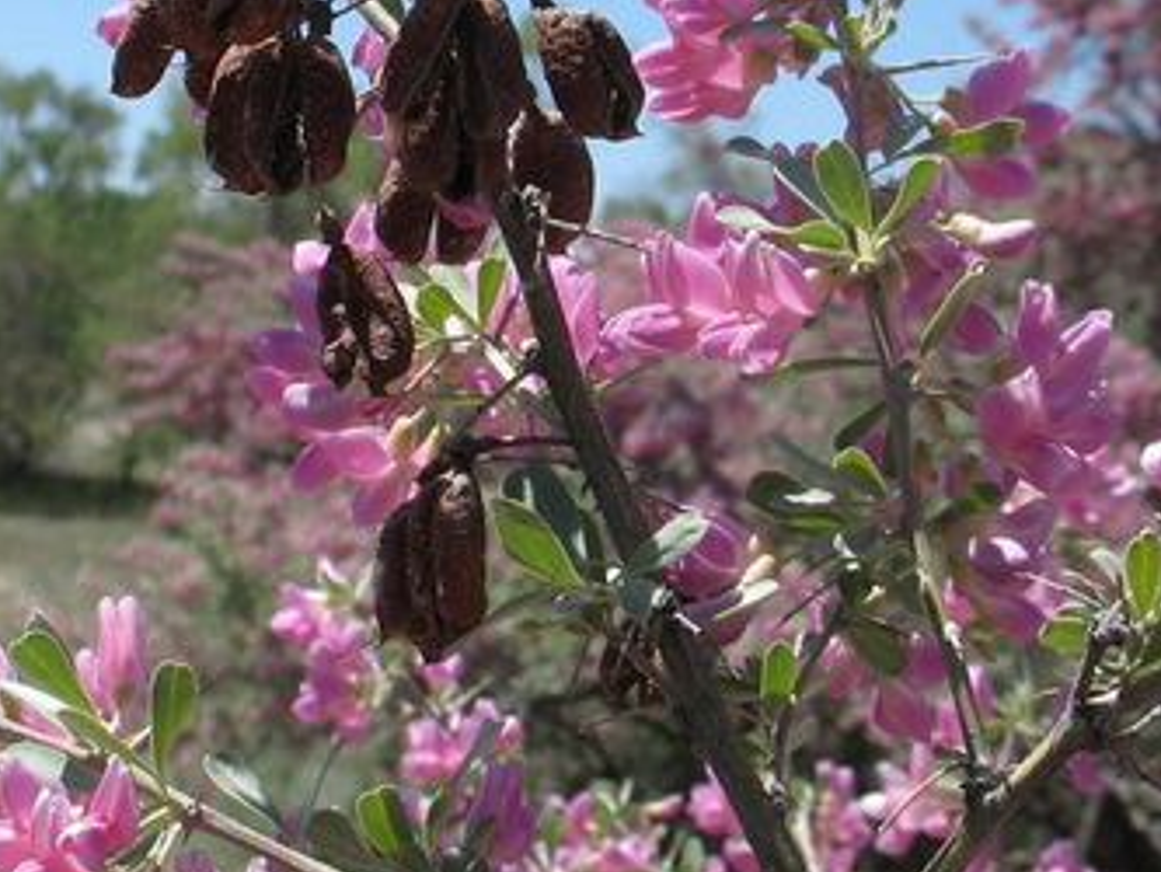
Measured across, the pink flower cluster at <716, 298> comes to 0.027 metres.
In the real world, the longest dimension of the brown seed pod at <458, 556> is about 0.020 metres.
